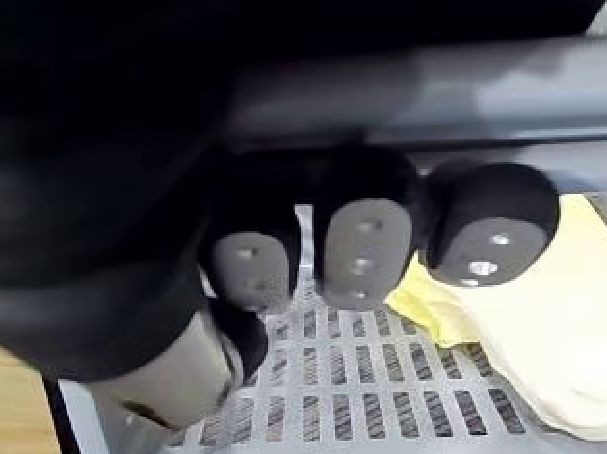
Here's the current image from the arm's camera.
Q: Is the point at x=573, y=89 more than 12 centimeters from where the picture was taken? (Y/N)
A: N.
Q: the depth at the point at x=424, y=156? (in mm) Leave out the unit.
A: 88
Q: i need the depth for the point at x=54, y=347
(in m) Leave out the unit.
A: 0.067
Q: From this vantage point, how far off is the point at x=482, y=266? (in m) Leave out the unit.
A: 0.092
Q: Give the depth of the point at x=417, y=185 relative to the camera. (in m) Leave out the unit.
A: 0.083
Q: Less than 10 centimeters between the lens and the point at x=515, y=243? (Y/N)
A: Y.
